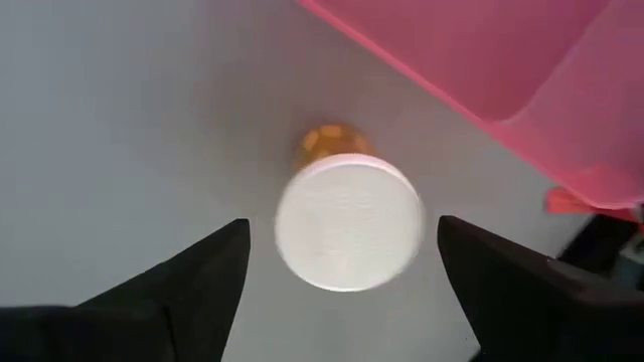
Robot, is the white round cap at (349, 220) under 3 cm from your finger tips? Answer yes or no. yes
